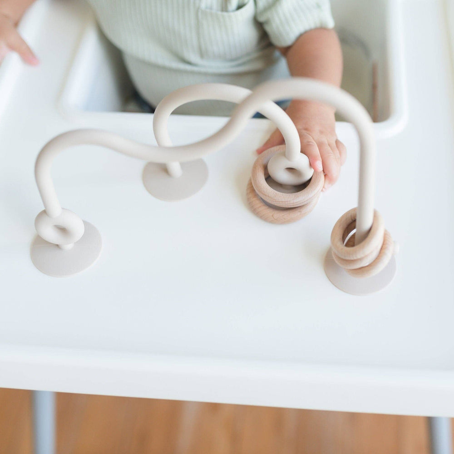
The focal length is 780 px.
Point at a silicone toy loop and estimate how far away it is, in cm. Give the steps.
Pixel: (59, 227)
Edge pixels: (34, 224), (83, 230)
Span in pixels = sqrt((83 - 34)**2 + (230 - 224)**2) = 49 px
Real span ~ 3.8 cm
Depth = focal length * real span / span in pixels = 780 * 3.8 / 49 = 60.5 cm
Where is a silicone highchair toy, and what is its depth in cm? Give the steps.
Pixel: (279, 162)
Edge pixels: (37, 181), (372, 178)
Span in pixels = sqrt((372 - 37)**2 + (181 - 178)**2) = 335 px
Real span ~ 25.0 cm
Depth = focal length * real span / span in pixels = 780 * 25.0 / 335 = 58.2 cm
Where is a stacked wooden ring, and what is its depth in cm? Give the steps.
Pixel: (278, 199)
Edge pixels: (249, 180), (313, 208)
Span in pixels = sqrt((313 - 249)**2 + (208 - 180)**2) = 70 px
Real span ~ 5.7 cm
Depth = focal length * real span / span in pixels = 780 * 5.7 / 70 = 63.5 cm
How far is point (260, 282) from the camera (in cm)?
62.1
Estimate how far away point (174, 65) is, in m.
0.82
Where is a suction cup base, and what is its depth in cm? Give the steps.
Pixel: (67, 257)
Edge pixels: (33, 263), (101, 244)
Span in pixels = sqrt((101 - 33)**2 + (263 - 244)**2) = 71 px
Real span ~ 5.8 cm
Depth = focal length * real span / span in pixels = 780 * 5.8 / 71 = 63.7 cm
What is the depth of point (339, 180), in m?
0.67
